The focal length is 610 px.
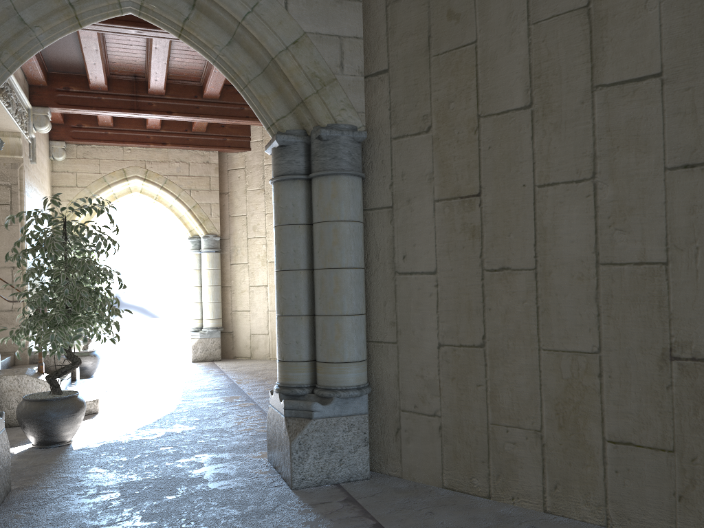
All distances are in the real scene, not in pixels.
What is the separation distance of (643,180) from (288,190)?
5.37 ft

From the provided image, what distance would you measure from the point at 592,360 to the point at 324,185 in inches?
57.9

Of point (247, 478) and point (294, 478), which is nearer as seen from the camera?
point (294, 478)

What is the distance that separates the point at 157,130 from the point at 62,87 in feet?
5.88

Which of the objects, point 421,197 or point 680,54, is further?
point 421,197

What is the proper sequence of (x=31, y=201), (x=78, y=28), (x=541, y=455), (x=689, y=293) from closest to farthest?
(x=689, y=293) → (x=541, y=455) → (x=78, y=28) → (x=31, y=201)

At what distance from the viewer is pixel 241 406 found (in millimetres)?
5065

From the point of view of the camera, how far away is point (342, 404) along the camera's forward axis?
9.80 feet

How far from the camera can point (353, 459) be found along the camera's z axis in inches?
118

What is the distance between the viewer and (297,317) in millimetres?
3089

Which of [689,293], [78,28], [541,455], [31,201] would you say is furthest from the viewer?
[31,201]

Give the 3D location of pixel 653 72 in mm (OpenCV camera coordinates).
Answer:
(1097, -800, 2217)

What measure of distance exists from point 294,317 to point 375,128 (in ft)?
3.43

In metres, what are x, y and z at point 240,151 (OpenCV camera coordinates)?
(-1.56, -1.98, 8.58)

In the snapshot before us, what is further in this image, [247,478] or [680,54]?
[247,478]

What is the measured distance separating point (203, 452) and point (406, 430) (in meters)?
1.34

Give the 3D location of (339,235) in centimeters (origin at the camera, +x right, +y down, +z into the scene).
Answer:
(-6, -28, 299)

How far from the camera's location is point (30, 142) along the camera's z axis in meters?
6.24

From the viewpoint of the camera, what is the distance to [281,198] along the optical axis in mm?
3109

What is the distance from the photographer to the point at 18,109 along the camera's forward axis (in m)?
5.52

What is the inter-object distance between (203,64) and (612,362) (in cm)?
542

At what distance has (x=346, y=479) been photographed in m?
2.99

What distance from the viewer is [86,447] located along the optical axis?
3.81 meters
